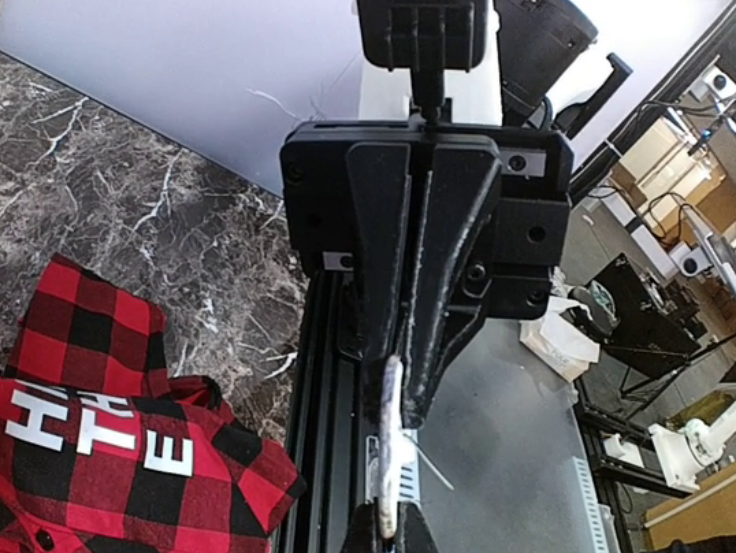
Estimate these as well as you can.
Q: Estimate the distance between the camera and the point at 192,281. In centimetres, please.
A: About 48.7 centimeters.
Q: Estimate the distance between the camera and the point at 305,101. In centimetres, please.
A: About 64.8 centimeters.
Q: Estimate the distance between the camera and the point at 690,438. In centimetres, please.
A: About 79.2 centimeters.
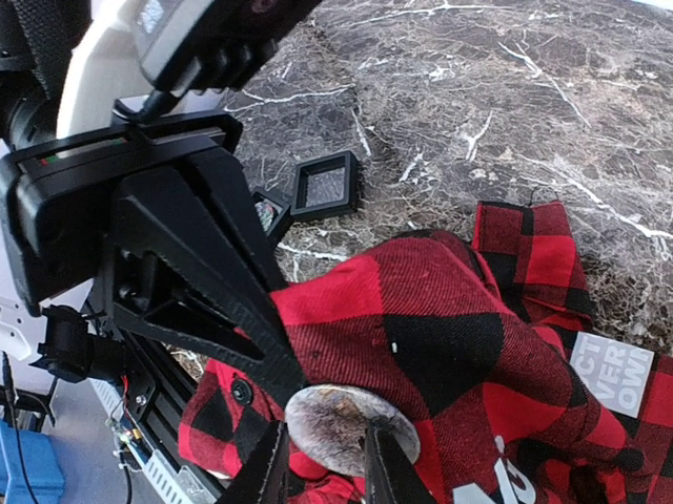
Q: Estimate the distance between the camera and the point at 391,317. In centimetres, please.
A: About 9.8 centimeters.
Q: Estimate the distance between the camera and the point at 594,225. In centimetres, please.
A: About 24.7 centimeters.
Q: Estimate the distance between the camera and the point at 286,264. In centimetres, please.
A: About 38.3 centimeters.
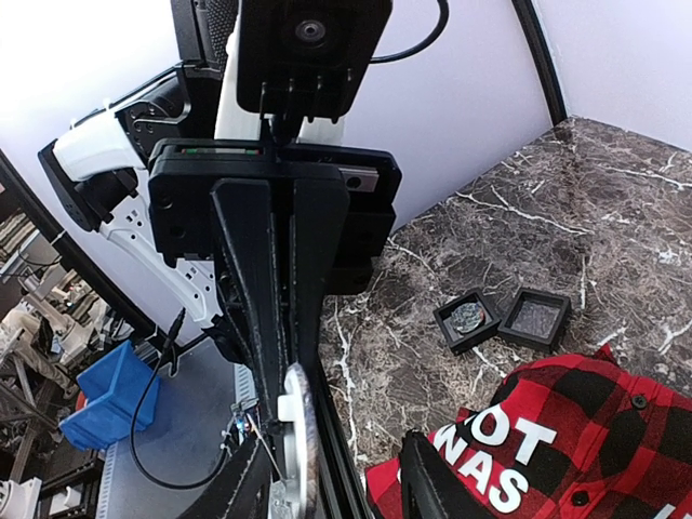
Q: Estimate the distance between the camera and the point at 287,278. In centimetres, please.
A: About 11.6 centimeters.
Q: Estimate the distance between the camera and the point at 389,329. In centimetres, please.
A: About 51.0 centimeters.
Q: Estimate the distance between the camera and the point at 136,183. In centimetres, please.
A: About 40.1 centimeters.
